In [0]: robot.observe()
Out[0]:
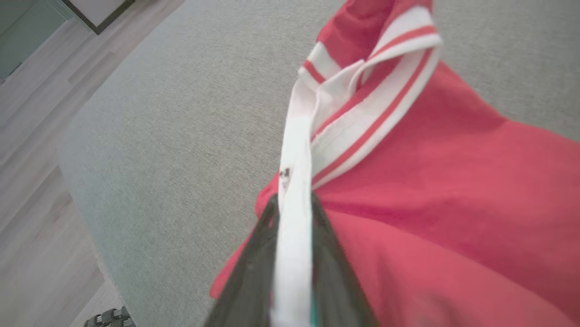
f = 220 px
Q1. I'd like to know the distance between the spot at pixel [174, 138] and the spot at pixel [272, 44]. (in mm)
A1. Approx. 146 mm.

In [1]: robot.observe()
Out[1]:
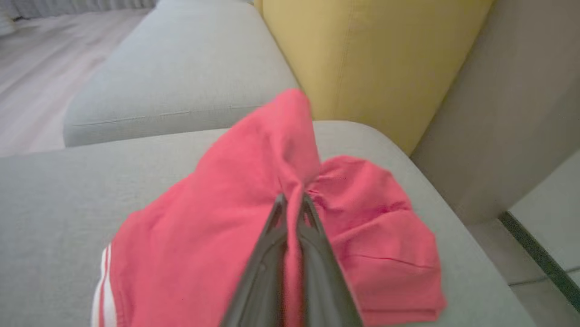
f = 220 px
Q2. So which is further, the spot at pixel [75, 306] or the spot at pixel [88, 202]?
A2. The spot at pixel [88, 202].

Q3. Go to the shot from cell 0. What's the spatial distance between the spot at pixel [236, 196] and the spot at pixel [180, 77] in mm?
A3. Approx. 206 mm.

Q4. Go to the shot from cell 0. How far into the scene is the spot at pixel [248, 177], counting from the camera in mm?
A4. Approx. 181 mm.

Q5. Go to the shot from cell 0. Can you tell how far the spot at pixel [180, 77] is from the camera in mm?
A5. Approx. 285 mm.

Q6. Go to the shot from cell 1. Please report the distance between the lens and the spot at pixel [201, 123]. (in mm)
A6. Approx. 487 mm.

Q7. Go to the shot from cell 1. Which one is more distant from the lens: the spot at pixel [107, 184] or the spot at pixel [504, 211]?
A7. The spot at pixel [504, 211].

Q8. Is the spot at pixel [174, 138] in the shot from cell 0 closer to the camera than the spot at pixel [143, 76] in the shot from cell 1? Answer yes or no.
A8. Yes.

